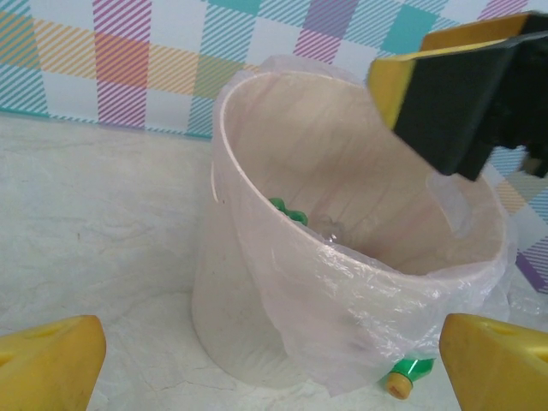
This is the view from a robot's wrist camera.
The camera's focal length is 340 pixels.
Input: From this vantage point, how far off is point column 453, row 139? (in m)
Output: 0.152 m
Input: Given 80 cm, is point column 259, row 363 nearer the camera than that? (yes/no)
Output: Yes
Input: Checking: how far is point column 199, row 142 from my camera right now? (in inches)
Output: 27.7 in
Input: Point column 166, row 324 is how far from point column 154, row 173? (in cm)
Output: 28.5 cm
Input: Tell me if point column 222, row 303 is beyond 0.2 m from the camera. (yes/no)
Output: Yes
